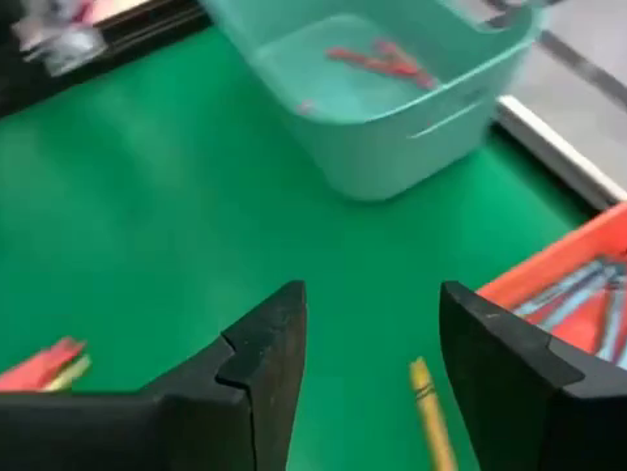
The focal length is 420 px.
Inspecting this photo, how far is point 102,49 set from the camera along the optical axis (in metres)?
0.487

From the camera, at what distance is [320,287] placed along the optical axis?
32.4 cm

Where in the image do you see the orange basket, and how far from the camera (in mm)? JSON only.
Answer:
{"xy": [594, 245], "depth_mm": 273}

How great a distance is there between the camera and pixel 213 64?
478 mm

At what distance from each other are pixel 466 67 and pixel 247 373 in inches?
14.56

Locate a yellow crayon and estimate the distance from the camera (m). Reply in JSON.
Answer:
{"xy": [429, 406], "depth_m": 0.264}

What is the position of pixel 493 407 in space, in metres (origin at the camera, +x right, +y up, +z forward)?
(0.033, -0.032, 0.077)

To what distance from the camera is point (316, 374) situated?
0.292 m

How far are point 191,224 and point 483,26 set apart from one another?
292mm

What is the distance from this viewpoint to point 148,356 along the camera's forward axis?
319mm

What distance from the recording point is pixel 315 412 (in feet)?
0.918

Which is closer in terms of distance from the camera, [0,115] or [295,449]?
[295,449]

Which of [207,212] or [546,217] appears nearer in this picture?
[546,217]

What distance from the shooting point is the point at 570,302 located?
277 mm

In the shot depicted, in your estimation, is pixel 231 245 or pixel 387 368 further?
pixel 231 245

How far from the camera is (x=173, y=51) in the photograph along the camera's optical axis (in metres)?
0.501

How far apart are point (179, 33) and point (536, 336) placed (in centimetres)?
54.0

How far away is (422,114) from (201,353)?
0.226 metres

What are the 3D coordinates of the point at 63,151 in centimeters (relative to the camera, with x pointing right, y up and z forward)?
(-25.3, 8.6, 44.4)
